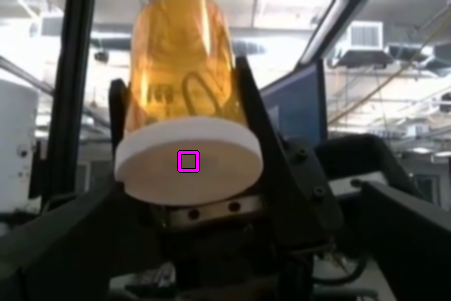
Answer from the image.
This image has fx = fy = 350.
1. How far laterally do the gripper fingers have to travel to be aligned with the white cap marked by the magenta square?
left 1.7 centimetres
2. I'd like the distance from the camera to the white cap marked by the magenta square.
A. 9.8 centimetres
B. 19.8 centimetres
A. 9.8 centimetres
